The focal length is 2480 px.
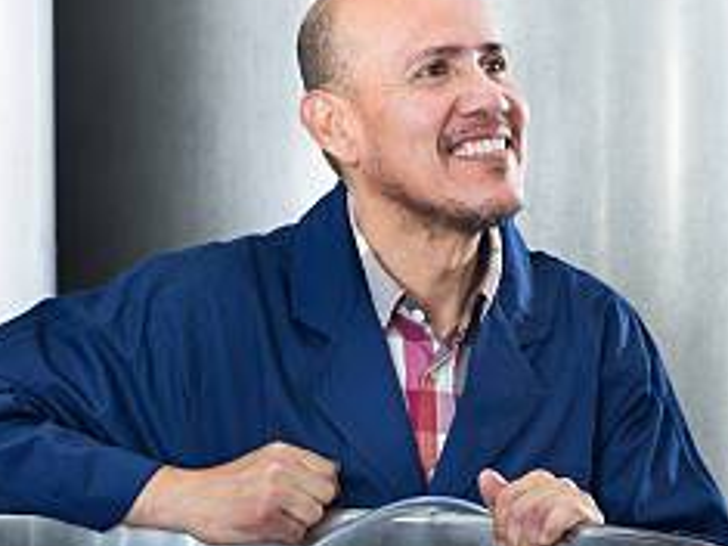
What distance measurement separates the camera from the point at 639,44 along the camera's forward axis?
269 centimetres

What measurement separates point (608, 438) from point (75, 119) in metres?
1.07

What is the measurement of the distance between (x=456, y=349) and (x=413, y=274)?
0.08m

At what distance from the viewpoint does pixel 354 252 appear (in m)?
2.12

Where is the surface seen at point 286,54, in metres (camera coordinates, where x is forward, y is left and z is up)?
(2.75, 0.08, 0.24)

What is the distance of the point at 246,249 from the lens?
2161mm

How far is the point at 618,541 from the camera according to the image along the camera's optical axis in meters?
1.63

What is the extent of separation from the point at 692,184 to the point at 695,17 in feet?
0.60

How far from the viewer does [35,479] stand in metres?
1.93

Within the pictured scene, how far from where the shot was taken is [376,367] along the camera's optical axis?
2.05 m

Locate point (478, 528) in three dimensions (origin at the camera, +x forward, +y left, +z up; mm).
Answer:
(1722, -79, -178)

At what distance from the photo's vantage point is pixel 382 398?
2.03m

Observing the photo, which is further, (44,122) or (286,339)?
(44,122)

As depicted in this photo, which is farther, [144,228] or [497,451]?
[144,228]

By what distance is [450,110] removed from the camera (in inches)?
83.7

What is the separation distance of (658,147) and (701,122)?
0.06 meters

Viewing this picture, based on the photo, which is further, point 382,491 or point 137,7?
point 137,7

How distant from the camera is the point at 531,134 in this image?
2.69 m

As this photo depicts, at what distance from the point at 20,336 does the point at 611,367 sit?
0.50 meters

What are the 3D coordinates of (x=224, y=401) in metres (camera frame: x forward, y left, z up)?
(2.08, 0.12, -0.11)

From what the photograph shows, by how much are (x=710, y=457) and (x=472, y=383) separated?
2.48 feet
